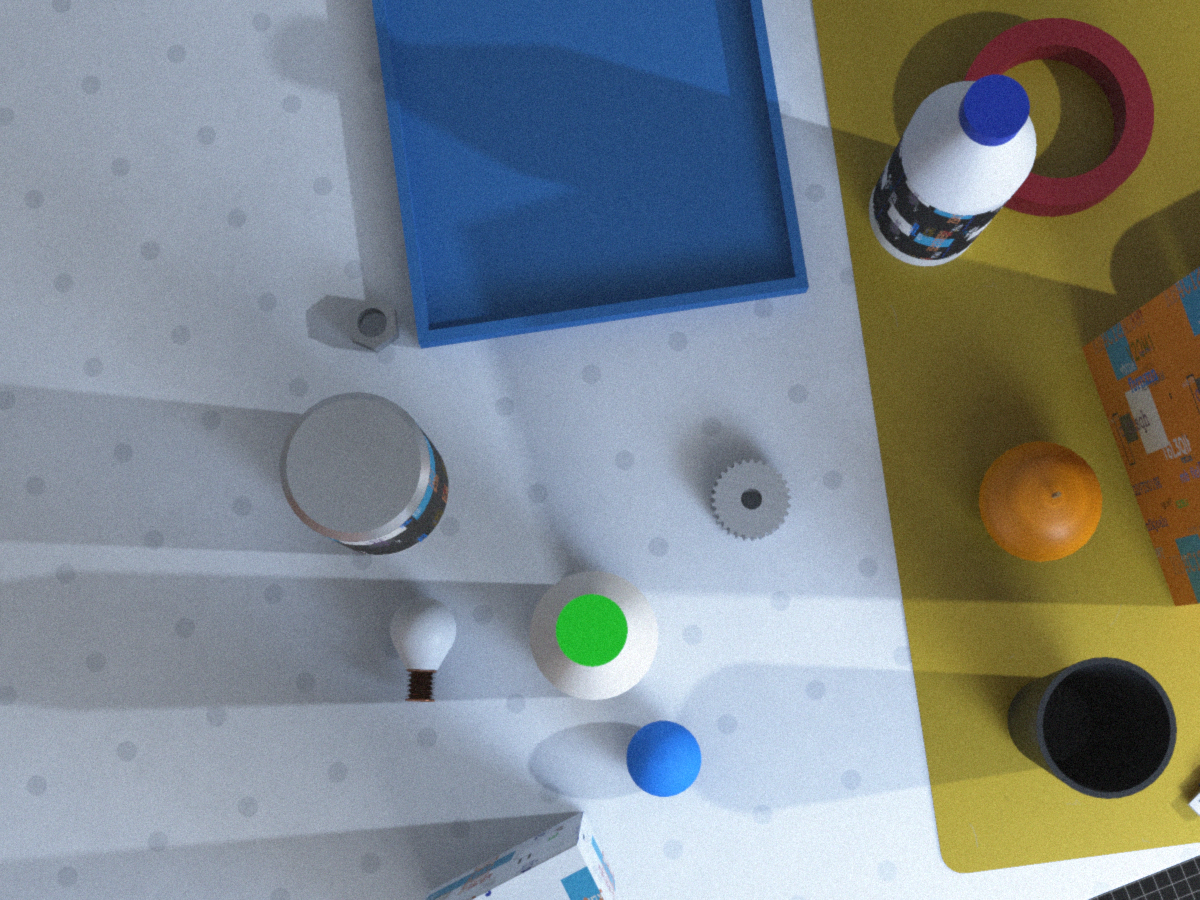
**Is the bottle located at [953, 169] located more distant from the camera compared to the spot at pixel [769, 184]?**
no

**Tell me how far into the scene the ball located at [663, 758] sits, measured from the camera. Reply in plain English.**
91.8 centimetres.

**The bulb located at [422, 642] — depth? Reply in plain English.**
The bulb located at [422, 642] sits about 93.3 centimetres away.

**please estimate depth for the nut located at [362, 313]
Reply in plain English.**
About 97.8 centimetres from the camera.

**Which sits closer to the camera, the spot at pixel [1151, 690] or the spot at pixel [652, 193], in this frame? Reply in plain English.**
The spot at pixel [1151, 690] sits closer.

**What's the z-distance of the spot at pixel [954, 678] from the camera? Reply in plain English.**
Looks like 96.1 centimetres.

